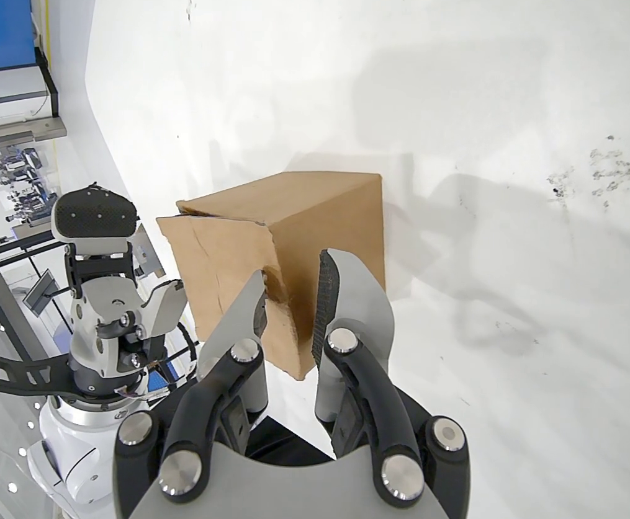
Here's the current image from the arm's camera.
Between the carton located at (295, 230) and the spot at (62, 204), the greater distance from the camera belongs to the spot at (62, 204).
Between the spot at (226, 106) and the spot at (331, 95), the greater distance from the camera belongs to the spot at (226, 106).
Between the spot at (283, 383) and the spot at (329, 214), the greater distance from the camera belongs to the spot at (283, 383).
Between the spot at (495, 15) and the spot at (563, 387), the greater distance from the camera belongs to the spot at (563, 387).
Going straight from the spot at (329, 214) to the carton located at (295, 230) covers 0.021 metres.
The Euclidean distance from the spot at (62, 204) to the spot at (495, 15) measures 0.268 metres.
